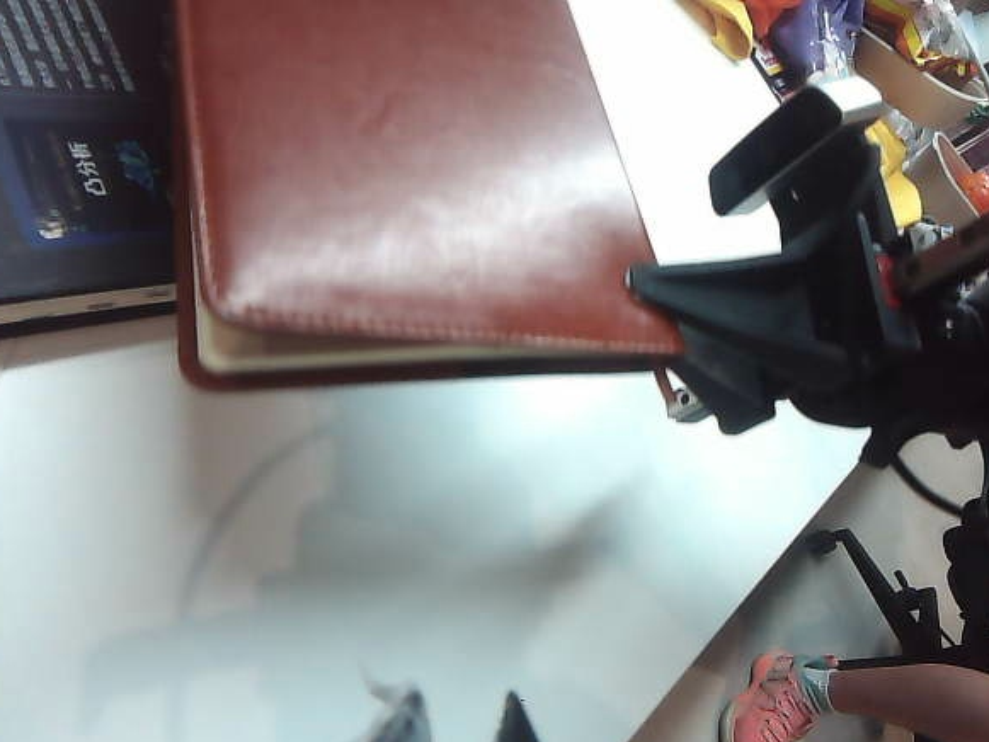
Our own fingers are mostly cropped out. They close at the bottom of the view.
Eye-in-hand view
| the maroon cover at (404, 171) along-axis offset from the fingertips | 16.1 centimeters |
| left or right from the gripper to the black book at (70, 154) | Left |
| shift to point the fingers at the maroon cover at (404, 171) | Left: 3.0 centimeters, up: 3.2 centimeters |
